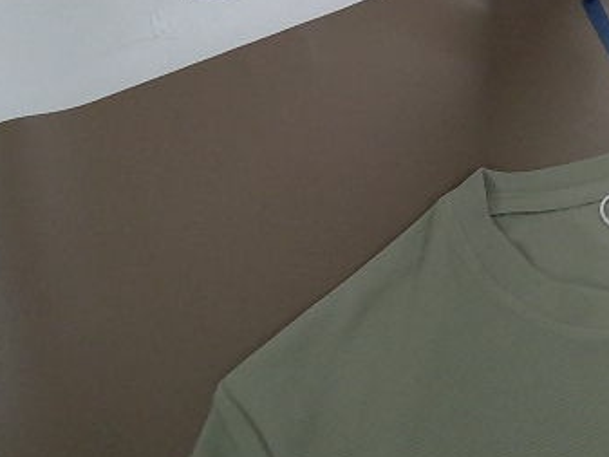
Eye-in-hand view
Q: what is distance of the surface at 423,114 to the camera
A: 18.0 in.
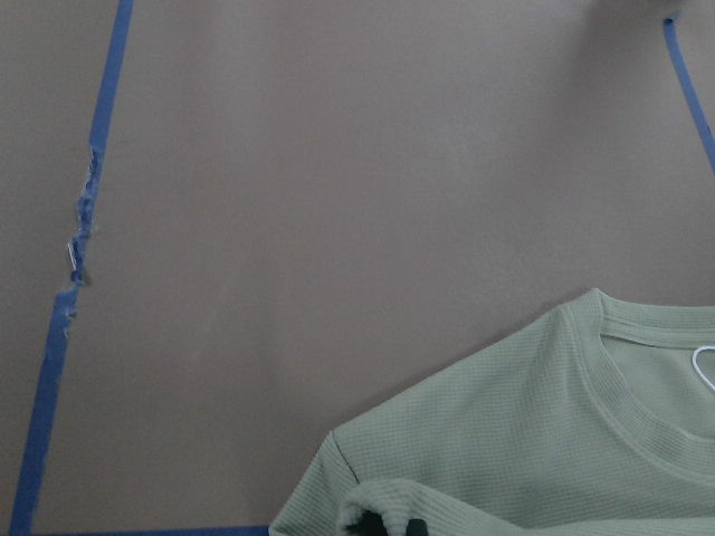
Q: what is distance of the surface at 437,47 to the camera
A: 14.3 in.
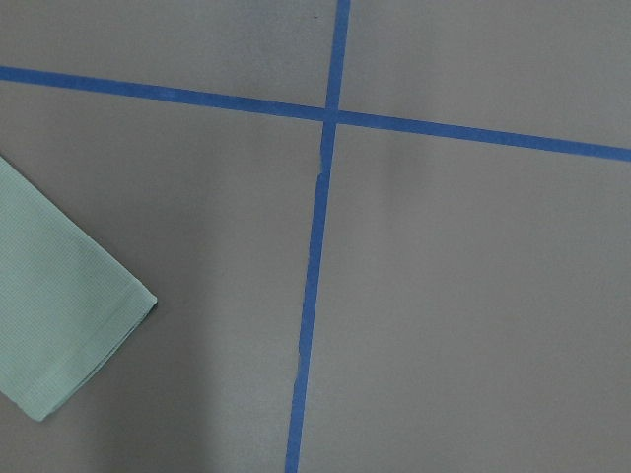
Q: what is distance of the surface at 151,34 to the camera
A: 13.1 in.
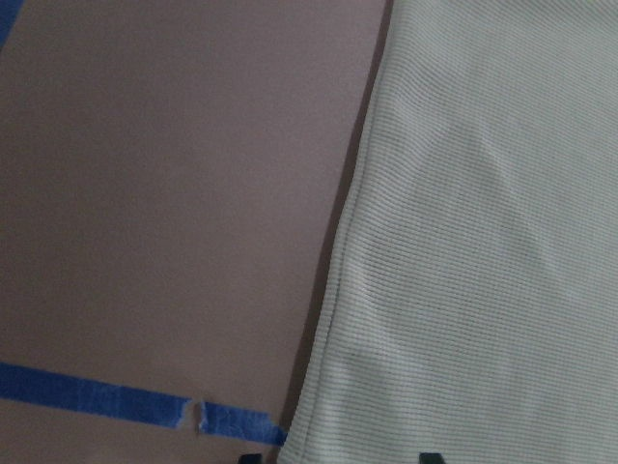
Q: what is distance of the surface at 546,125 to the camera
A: 8.4 in.
